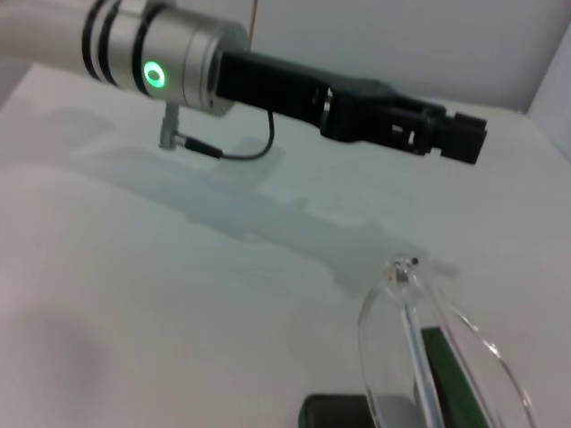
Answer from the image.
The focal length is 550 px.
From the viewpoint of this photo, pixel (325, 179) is 20.0 in away.
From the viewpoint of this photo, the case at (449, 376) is 9.4 in away.
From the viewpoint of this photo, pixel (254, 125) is 22.2 in away.
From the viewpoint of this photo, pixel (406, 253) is 17.3 in away.
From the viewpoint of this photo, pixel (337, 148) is 22.1 in away.
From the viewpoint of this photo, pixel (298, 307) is 14.4 in away.
